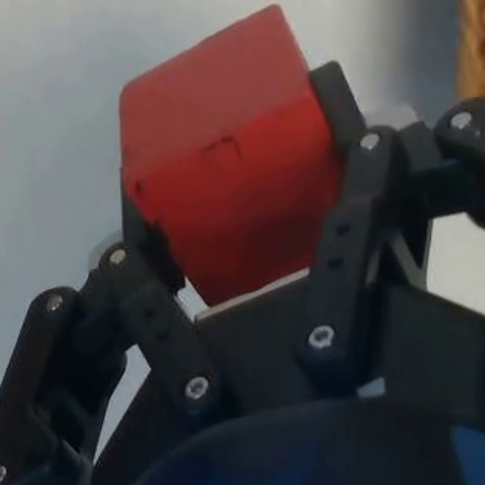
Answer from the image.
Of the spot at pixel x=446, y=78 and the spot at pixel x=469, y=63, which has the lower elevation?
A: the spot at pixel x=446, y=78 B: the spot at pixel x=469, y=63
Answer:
A: the spot at pixel x=446, y=78
